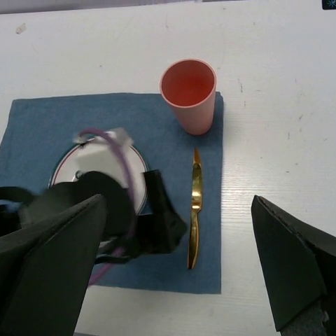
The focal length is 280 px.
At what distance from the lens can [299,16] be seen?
556 millimetres

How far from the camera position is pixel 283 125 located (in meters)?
0.492

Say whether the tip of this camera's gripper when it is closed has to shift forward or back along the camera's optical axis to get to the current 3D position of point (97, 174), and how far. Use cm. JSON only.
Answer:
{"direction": "forward", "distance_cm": 8.2}

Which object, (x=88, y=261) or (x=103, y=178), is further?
(x=103, y=178)

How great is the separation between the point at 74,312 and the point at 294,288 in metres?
0.085

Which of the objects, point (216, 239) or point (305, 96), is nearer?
point (216, 239)

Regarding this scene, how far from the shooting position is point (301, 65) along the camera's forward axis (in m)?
0.521

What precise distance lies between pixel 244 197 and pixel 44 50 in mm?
583

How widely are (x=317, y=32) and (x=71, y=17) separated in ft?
1.879

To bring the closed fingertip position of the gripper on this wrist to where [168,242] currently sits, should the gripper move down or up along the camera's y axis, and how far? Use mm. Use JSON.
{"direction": "down", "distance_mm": 68}

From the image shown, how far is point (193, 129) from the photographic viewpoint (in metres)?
0.494

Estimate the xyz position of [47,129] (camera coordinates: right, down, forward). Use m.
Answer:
(-0.254, -0.081, 0.604)

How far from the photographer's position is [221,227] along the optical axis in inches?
18.22

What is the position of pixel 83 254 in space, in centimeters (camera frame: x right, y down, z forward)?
(-3.6, 3.7, 12.0)

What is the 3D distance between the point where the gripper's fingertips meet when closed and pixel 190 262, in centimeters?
33.8

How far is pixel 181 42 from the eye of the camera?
1.973 feet

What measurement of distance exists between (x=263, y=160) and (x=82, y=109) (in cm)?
38.6

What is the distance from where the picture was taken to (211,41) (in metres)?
0.585

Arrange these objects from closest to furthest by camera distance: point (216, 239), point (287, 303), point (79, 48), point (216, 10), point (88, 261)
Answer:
point (287, 303) < point (88, 261) < point (216, 239) < point (216, 10) < point (79, 48)

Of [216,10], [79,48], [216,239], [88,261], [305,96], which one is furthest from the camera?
[79,48]

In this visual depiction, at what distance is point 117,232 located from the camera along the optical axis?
21.3cm

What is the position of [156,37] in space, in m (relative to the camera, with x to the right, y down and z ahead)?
(-0.025, -0.293, 0.620)

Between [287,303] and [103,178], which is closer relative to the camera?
[287,303]

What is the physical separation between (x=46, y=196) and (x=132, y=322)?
0.346m

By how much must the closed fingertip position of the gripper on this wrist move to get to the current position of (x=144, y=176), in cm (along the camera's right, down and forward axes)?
(-3.3, -0.9, 17.5)

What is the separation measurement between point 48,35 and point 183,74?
432 millimetres

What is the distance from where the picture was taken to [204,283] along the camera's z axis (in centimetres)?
44.2
